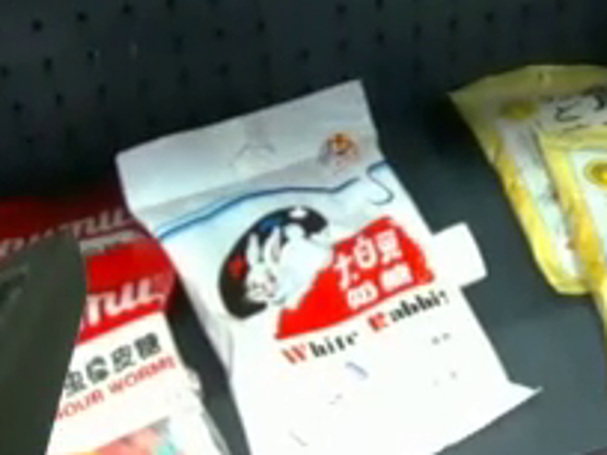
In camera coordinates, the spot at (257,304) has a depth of 46.4 centimetres.
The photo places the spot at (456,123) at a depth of 62.4 centimetres.
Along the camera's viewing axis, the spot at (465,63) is 63.5 centimetres out.
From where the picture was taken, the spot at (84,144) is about 60.3 centimetres away.
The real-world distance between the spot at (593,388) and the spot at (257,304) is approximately 17.0 centimetres.
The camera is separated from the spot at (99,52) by 56.8 centimetres.
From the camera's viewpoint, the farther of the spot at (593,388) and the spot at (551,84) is the spot at (551,84).
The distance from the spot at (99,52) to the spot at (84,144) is 6.2 centimetres.
